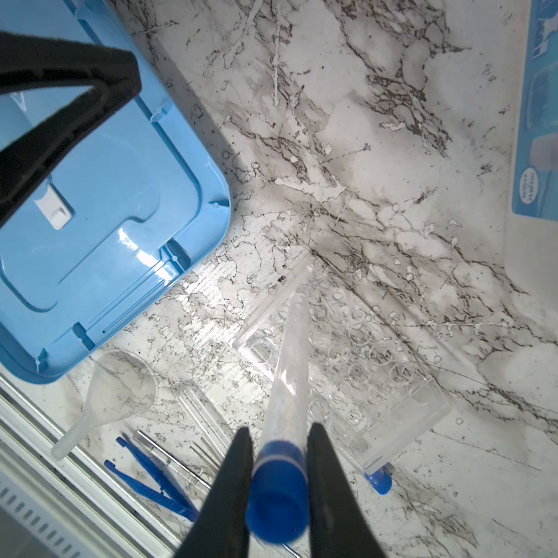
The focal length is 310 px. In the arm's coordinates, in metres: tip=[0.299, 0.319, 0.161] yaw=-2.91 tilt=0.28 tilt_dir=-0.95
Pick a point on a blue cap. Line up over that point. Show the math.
Blue cap: at (279, 489)
Spot straight below the gripper: (270, 446)
Error right in the image ≈ 0.005 m
Error up in the image ≈ 0.006 m, ignoring height (the point only appears below the landing spot because of the viewpoint)
Image right, in the arm's axes = (cos(yaw), sin(yaw)) = (cos(-2.91), sin(-2.91)) = (-0.973, -0.230)
Image up, in the arm's axes = (-sin(yaw), cos(yaw)) = (0.230, -0.973)
Move = error right × image right + error up × image up = 0.005 × (-0.973, -0.230) + 0.006 × (0.230, -0.973) = (-0.003, -0.007) m
New position = tip + move = (0.299, 0.319) + (-0.003, -0.007) = (0.296, 0.312) m
Distance to move = √((-0.003)² + (-0.007)²) = 0.008 m
Lined up before moving (within 0.02 m)? 0.008 < 0.02, so yes
